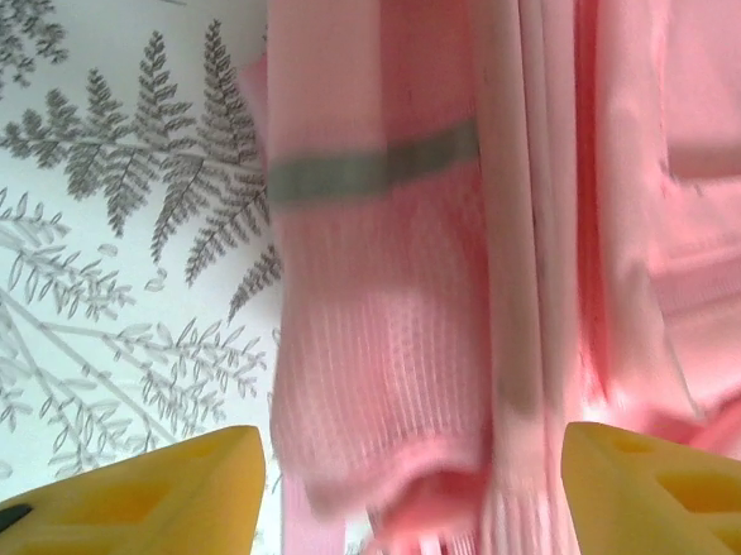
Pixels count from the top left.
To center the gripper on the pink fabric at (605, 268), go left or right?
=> Right.
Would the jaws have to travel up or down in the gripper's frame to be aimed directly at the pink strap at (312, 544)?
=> Down.
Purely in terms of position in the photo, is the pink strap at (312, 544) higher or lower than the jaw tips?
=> Lower.
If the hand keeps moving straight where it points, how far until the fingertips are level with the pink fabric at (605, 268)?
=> 0.050 m.
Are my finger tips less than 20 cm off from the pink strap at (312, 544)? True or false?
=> True.
